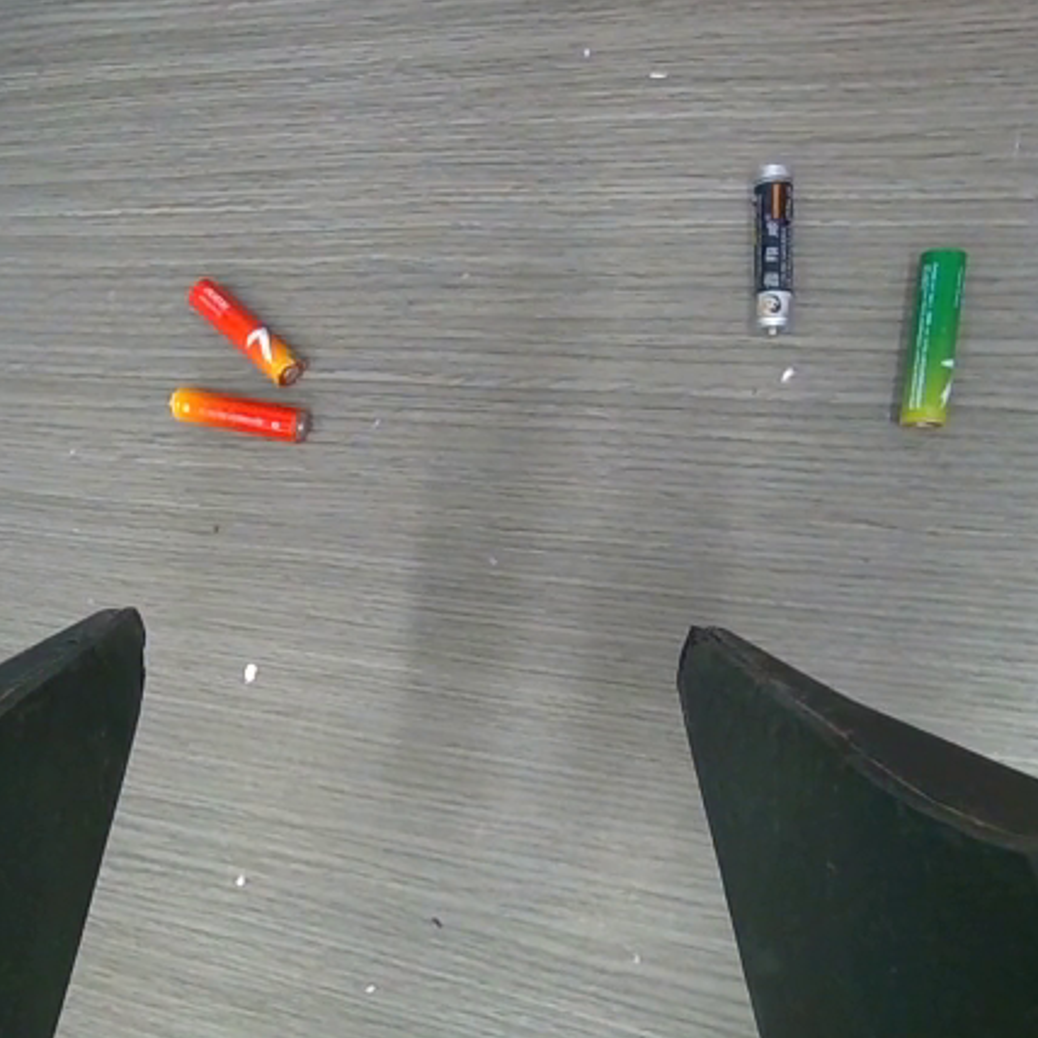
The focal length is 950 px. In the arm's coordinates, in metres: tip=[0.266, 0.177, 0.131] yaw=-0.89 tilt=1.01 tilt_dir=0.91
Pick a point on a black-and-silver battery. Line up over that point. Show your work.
Black-and-silver battery: pixel (774, 183)
Where the gripper would land: (557, 632)
Error right in the image ≈ 0.058 m
Error up in the image ≈ 0.113 m
Image right, in the arm's axes = (cos(yaw), sin(yaw)) = (cos(-0.89), sin(-0.89)) = (0.629, -0.777)
Image up, in the arm's axes = (-sin(yaw), cos(yaw)) = (0.777, 0.629)
Move = error right × image right + error up × image up = 0.058 × (0.629, -0.777) + 0.113 × (0.777, 0.629) = (0.124, 0.026) m
Target = tip + move = (0.266, 0.177) + (0.124, 0.026) = (0.390, 0.203) m
Distance to move = √(0.124² + 0.026²) = 0.127 m
Lined up before moving (within 0.02 m)? 0.127 ≥ 0.02, so no
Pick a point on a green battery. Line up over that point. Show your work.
Green battery: pixel (942, 267)
Where the gripper would land: (557, 632)
Error right in the image ≈ 0.095 m
Error up in the image ≈ 0.088 m
Image right, in the arm's axes = (cos(yaw), sin(yaw)) = (cos(-0.89), sin(-0.89)) = (0.629, -0.777)
Image up, in the arm's axes = (-sin(yaw), cos(yaw)) = (0.777, 0.629)
Move = error right × image right + error up × image up = 0.095 × (0.629, -0.777) + 0.088 × (0.777, 0.629) = (0.128, -0.018) m
Target = tip + move = (0.266, 0.177) + (0.128, -0.018) = (0.394, 0.159) m
Distance to move = √(0.128² + (-0.018)²) = 0.129 m
Lined up before moving (within 0.02 m)? 0.129 ≥ 0.02, so no
